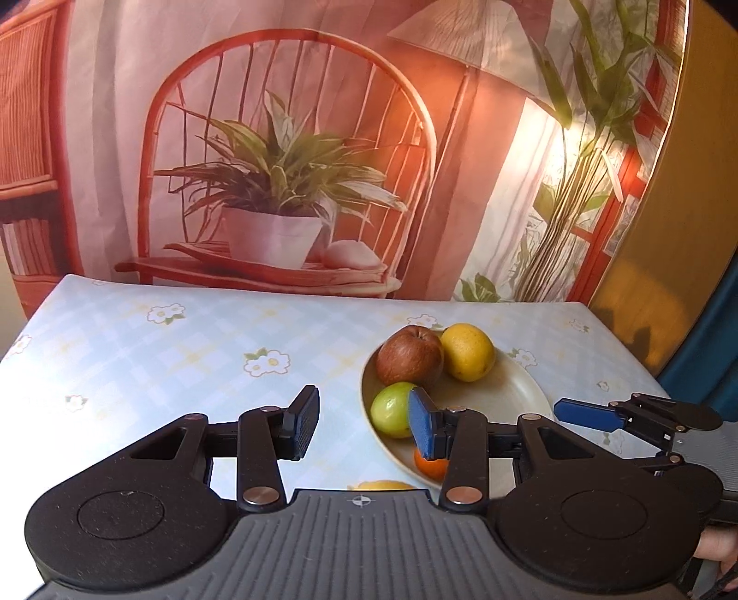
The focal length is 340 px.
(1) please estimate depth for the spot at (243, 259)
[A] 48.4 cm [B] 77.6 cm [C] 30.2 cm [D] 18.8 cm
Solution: A
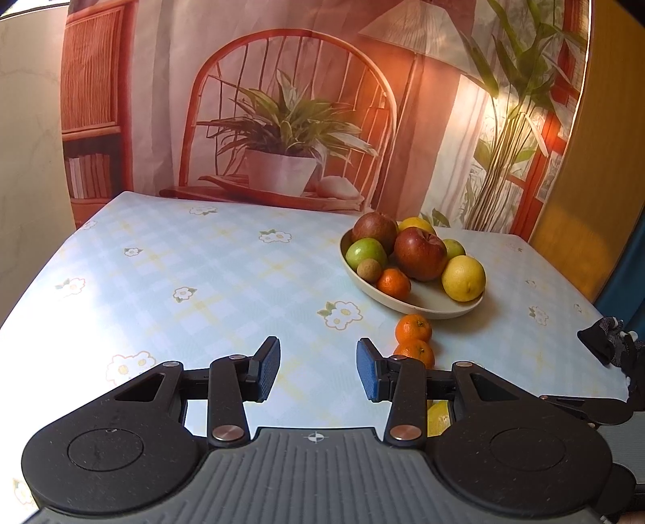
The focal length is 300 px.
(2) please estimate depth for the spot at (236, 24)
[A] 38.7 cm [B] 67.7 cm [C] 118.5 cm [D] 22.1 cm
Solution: A
